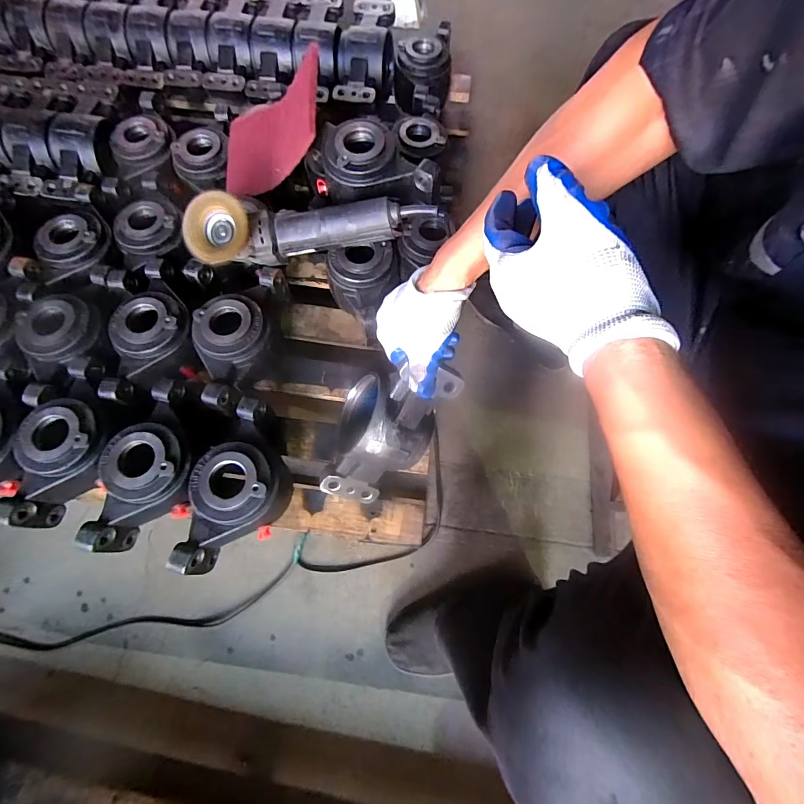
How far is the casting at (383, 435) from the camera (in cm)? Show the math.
Edge pixels: (441, 367), (364, 504)
Actual size ≈ 20.1 cm
Size in pixels = √((441 - 364)² + (504 - 367)²) = 157 px
Focal length ≈ 400 px
Depth = focal length × actual size / size in pixels = 400 × 20.1 / 157 = 51.2 cm
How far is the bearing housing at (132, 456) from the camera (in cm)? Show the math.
Edge pixels: (171, 379), (118, 552)
Actual size ≈ 24.2 cm
Size in pixels = √((171 - 118)² + (552 - 379)²) = 181 px
Depth = focal length × actual size / size in pixels = 400 × 24.2 / 181 = 53.5 cm
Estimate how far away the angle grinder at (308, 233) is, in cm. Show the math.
Edge pixels: (183, 215), (438, 215)
Actual size ≈ 37.2 cm
Size in pixels = 438 - 183 = 255 px
Depth = focal length × actual size / size in pixels = 400 × 37.2 / 255 = 58.4 cm
